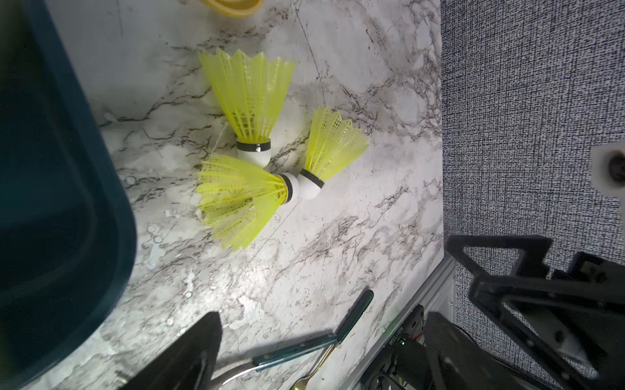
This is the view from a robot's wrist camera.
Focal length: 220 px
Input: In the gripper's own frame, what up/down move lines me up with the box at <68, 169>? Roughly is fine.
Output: It's 5 centimeters up in the gripper's frame.
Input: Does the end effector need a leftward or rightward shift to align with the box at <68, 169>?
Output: That's left.
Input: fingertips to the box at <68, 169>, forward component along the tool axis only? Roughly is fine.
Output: Close to 5 centimeters.
